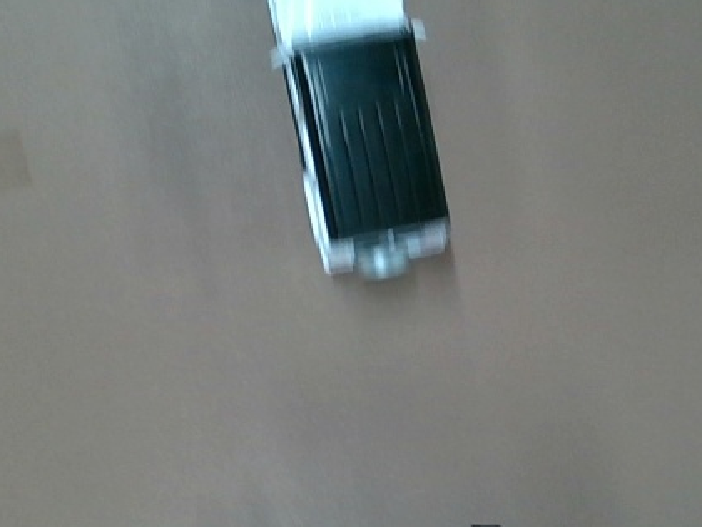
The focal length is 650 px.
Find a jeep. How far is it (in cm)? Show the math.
Location: (355, 143)
Opposite edges: (293, 111), (425, 93)
Apparent span = √((425 − 293)² + (111 − 93)²) = 133 px
True span ≈ 4.8 cm
Distance = focal length × true span / apparent span = 650 × 4.8 / 133 = 23.5 cm
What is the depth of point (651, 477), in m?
0.278
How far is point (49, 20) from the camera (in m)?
0.268
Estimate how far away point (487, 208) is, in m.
0.273
